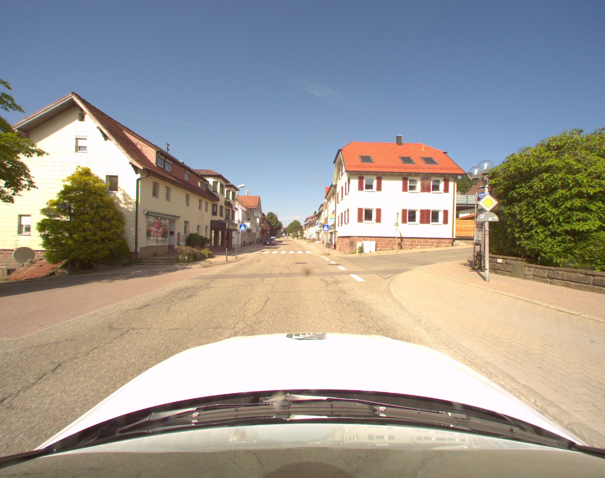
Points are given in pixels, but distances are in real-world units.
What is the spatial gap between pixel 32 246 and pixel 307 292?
19753 mm

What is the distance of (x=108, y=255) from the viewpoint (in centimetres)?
1534

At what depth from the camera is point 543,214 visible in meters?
7.23

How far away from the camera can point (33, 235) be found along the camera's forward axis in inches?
627

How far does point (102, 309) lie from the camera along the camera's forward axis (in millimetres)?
5544

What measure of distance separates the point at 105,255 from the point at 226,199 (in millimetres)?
20572

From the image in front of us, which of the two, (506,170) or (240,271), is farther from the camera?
(240,271)

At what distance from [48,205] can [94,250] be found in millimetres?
5222

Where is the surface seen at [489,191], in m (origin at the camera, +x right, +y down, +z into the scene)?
(7.29, -1.85, 9.62)

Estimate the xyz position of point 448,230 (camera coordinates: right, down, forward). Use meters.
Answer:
(13.23, -0.77, 22.31)

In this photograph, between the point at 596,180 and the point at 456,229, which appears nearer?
the point at 596,180

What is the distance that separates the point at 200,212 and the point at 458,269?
23.5 m

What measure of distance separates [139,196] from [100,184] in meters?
2.15

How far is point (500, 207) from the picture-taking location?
8700 mm

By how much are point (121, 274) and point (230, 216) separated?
73.8 feet

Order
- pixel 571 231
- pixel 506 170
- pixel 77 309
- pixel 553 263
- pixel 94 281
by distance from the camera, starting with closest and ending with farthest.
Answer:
1. pixel 77 309
2. pixel 571 231
3. pixel 553 263
4. pixel 506 170
5. pixel 94 281

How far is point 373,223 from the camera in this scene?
883 inches

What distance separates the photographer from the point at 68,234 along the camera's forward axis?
49.5 ft

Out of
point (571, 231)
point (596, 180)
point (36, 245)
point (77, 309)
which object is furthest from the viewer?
point (36, 245)

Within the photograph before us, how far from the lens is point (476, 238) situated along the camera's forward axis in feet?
34.7

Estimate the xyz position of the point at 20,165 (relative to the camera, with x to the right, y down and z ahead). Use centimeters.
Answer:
(-966, -246, 845)

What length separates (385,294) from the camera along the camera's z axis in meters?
6.52

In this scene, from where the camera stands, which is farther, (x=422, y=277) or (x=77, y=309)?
(x=422, y=277)
